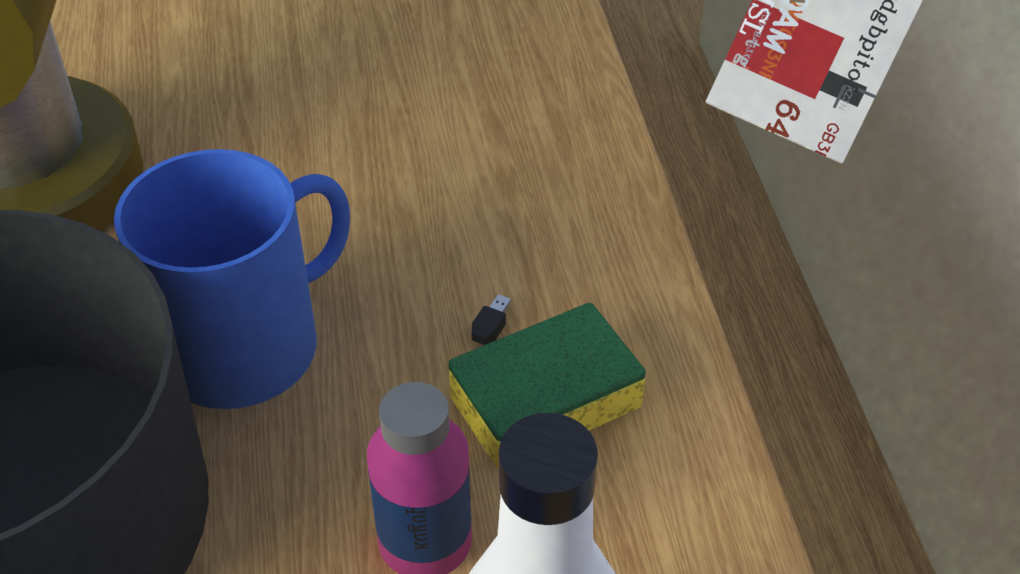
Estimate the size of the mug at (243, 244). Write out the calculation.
Real size ≈ 13.0 cm
Endpoints: (201, 150), (302, 374)
Size in the image = √((302 - 201)² + (374 - 150)²) = 246 px
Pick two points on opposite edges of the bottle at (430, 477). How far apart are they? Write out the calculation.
Real size ≈ 4.4 cm
Endpoints: (369, 481), (469, 475)
Size in the image = √((469 - 369)² + (481 - 475)²) = 100 px
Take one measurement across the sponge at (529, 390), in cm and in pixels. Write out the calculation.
Real size ≈ 9.3 cm
Endpoints: (464, 418), (628, 348)
Size in the image = √((628 - 464)² + (418 - 348)²) = 178 px
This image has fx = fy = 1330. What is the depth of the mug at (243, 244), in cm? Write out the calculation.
Distance = focal length × real size / size in the image = 1330 × 13.0 / 246 = 70.3 cm
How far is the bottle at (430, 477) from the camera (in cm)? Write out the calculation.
Distance = focal length × real size / size in the image = 1330 × 4.4 / 100 = 58.5 cm
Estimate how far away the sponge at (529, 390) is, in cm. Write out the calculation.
Distance = focal length × real size / size in the image = 1330 × 9.3 / 178 = 69.5 cm
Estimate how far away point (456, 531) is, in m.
0.62
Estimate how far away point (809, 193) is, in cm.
156.1
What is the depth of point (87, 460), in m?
0.68
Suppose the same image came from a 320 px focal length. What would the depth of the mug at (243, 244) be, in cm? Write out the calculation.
Distance = focal length × real size / size in the image = 320 × 13.0 / 246 = 16.9 cm
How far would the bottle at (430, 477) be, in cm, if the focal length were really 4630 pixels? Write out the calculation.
Distance = focal length × real size / size in the image = 4630 × 4.4 / 100 = 203.7 cm
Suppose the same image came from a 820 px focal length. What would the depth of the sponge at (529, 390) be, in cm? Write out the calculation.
Distance = focal length × real size / size in the image = 820 × 9.3 / 178 = 42.8 cm
